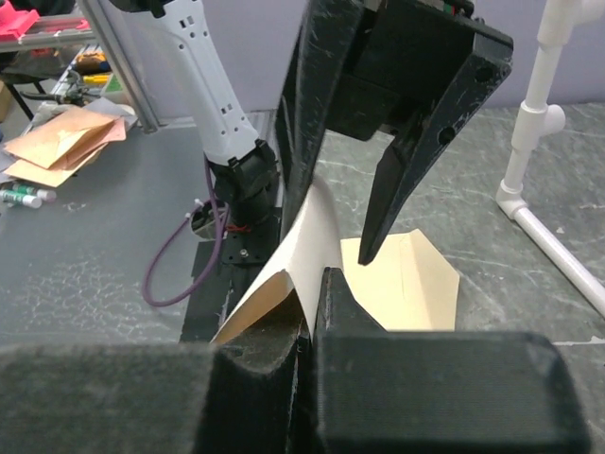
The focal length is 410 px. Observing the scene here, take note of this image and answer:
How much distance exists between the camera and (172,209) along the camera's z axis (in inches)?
28.53

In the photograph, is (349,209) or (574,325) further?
(349,209)

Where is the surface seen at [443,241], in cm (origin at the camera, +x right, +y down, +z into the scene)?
(21.6, 2.2, 60.8)

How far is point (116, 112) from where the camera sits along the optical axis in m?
0.888

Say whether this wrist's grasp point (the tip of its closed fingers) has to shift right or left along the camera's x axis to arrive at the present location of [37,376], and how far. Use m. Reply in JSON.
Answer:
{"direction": "left", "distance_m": 0.029}

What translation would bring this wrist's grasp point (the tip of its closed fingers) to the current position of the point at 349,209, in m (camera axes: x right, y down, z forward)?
(0.070, -0.047, 0.527)

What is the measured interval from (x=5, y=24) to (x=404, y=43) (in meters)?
1.416

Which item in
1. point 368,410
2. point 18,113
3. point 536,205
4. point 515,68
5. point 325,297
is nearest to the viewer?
point 368,410

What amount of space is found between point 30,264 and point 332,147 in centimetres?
54.0

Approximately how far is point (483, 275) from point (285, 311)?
53.3 centimetres

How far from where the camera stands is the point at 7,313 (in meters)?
0.634

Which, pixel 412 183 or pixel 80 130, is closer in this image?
pixel 412 183

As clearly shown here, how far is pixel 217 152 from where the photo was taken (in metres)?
0.544

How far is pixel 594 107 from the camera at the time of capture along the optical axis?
76.6cm

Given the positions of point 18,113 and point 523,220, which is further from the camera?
point 18,113

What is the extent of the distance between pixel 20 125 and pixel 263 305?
2854mm

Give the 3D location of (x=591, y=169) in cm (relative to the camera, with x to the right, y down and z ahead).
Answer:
(50.0, -9.9, 66.1)

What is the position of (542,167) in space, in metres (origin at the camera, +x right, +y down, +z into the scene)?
(0.421, -0.104, 0.680)

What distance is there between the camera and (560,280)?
0.540m

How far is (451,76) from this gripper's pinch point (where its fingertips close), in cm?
11.8

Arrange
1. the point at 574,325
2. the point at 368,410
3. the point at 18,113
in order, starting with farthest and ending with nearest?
the point at 18,113
the point at 574,325
the point at 368,410

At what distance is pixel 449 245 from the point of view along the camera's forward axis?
1.980ft

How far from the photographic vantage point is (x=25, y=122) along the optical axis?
242.9cm

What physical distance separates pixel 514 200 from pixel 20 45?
52.59 inches

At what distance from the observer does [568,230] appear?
0.590m

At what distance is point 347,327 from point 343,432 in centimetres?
5.9

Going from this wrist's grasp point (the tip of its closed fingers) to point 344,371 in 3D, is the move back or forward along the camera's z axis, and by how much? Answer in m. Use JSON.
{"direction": "back", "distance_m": 0.117}
